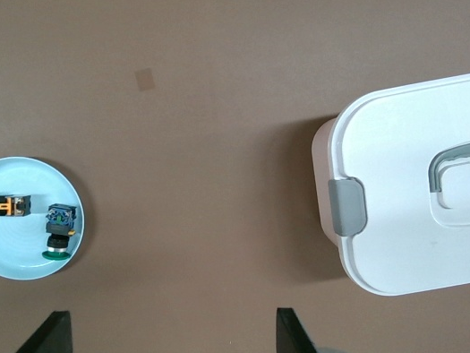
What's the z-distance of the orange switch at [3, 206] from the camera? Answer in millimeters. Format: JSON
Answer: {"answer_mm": 480}
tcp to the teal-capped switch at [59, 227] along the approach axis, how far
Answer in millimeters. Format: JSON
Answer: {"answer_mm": 331}
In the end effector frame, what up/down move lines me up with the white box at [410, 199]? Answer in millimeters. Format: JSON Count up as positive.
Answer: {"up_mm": 26}
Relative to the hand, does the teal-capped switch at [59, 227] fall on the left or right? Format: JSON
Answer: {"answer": "left"}
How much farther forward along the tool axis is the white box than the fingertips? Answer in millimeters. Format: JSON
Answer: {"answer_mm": 224}
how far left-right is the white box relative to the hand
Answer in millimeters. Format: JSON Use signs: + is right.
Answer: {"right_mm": 247}
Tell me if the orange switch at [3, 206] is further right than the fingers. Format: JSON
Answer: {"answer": false}
